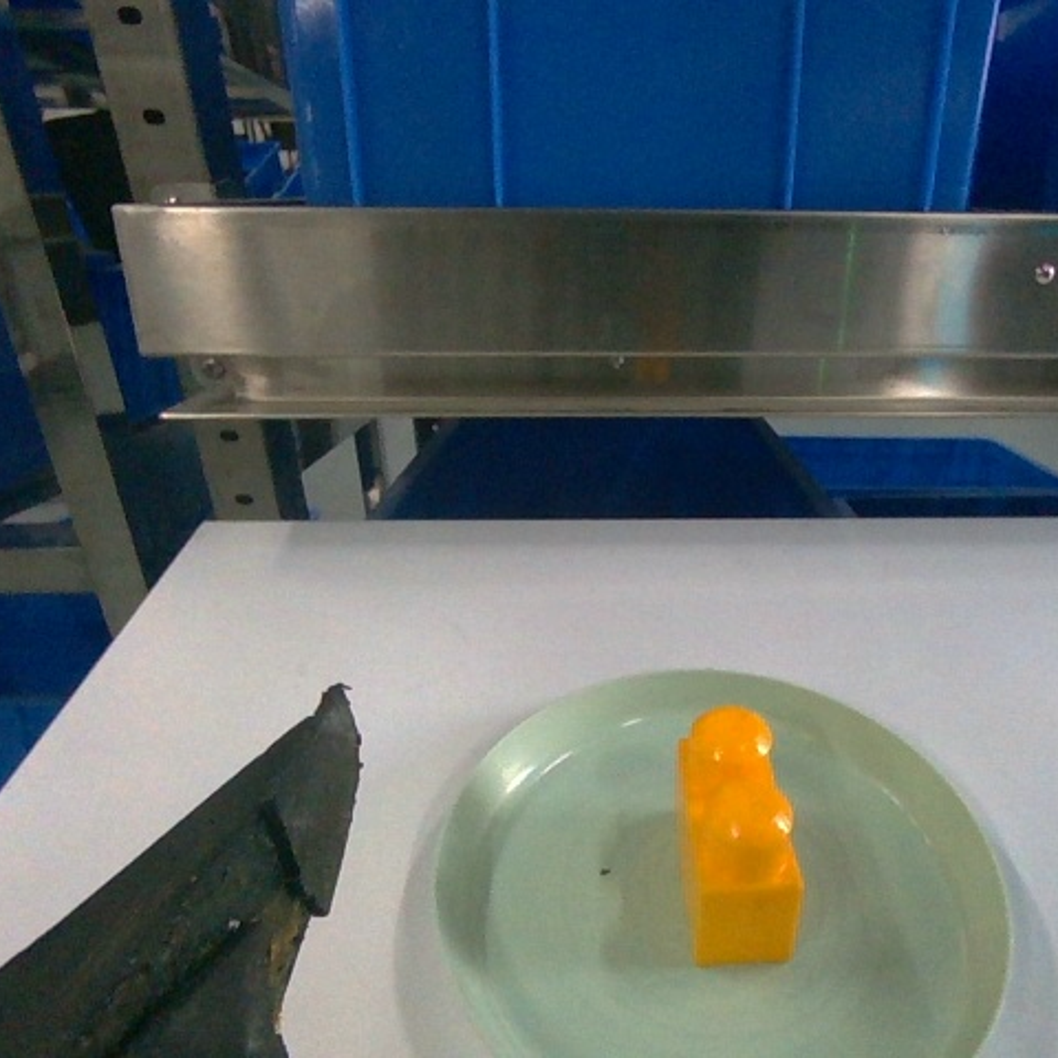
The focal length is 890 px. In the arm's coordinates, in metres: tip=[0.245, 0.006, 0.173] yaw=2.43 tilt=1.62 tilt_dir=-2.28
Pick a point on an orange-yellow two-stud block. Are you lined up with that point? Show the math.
Orange-yellow two-stud block: at (743, 838)
Where the gripper would land if it went straight down: below the picture
Error right in the picture ≈ 0.023 m
Error up in the picture ≈ 0.110 m
Picture right, in the arm's axes = (cos(yaw), sin(yaw)) = (cos(2.43), sin(2.43)) = (-0.757, 0.653)
Picture up, in the arm's axes = (-sin(yaw), cos(yaw)) = (-0.653, -0.757)
Move = error right × picture right + error up × picture up = 0.023 × (-0.757, 0.653) + 0.110 × (-0.653, -0.757) = (-0.089, -0.068) m
New position = tip + move = (0.245, 0.006) + (-0.089, -0.068) = (0.156, -0.062) m
Length of the move = √((-0.089)² + (-0.068)²) = 0.112 m
Lined up (within 0.02 m)? 0.112 ≥ 0.02, so no
